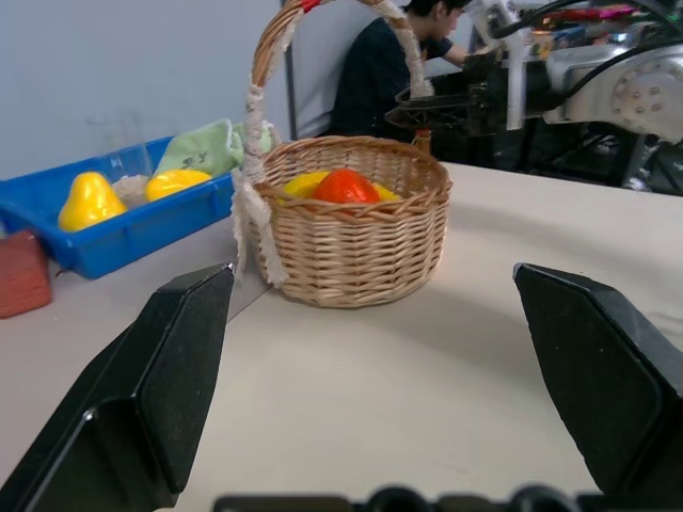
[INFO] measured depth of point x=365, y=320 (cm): 36
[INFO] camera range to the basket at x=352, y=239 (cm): 33
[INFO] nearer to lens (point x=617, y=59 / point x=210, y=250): point x=617, y=59
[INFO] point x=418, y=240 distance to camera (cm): 36
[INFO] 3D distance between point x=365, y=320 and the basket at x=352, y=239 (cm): 7
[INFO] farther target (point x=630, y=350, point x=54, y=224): point x=54, y=224
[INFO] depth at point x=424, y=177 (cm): 43
